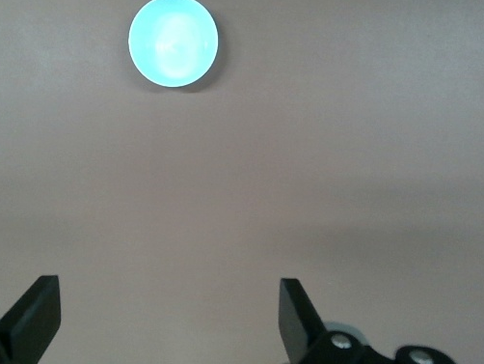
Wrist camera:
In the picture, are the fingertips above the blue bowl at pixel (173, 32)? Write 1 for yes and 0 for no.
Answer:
0
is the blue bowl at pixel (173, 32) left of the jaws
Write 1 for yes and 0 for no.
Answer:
1
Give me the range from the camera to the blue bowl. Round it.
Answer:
About 53 centimeters
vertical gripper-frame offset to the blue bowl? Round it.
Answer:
Up: 18 centimeters
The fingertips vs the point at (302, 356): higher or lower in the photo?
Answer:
Higher
